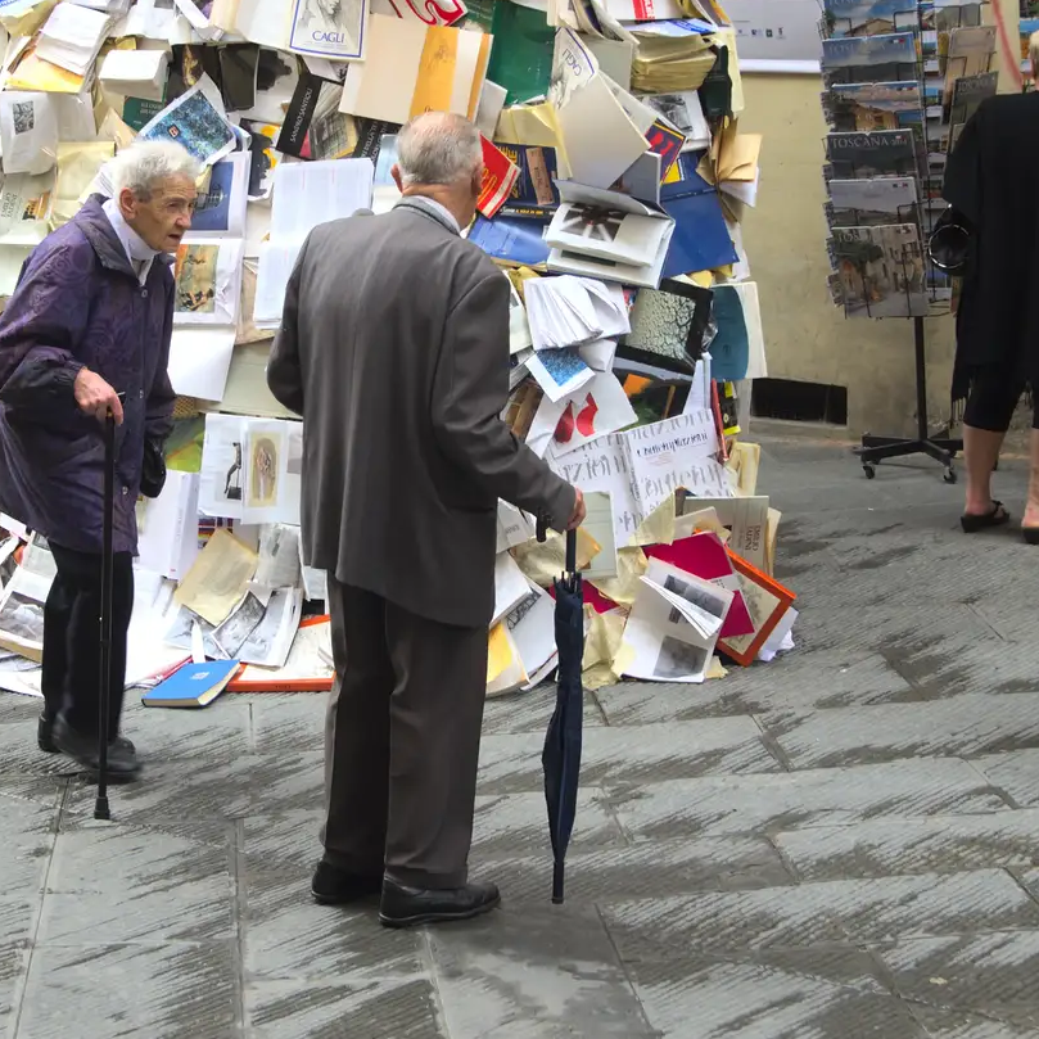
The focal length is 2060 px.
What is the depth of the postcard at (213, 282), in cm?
607.8
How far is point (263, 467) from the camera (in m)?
6.035
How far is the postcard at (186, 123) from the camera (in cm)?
612.1
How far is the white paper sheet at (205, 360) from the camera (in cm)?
605.9
